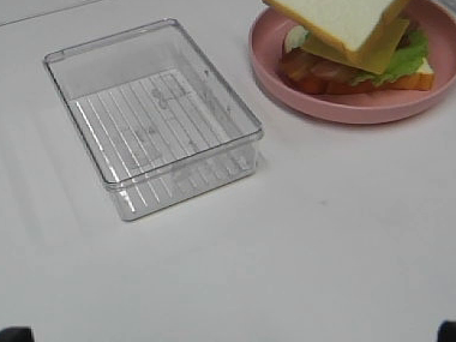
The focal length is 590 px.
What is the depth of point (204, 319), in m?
0.410
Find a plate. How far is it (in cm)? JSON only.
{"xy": [448, 47], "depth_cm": 58.1}
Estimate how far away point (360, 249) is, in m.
0.445
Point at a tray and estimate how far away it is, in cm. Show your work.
Pixel: (168, 133)
Opposite edges: (86, 145), (223, 77)
Size in pixels = √((223 - 86)² + (145 - 77)²) = 153 px
Real size ≈ 13.6 cm
Depth = focal length · real size / size in pixels = 590 · 13.6 / 153 = 52.4 cm
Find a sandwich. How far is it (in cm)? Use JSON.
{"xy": [352, 43], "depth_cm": 46.9}
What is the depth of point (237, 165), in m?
0.484
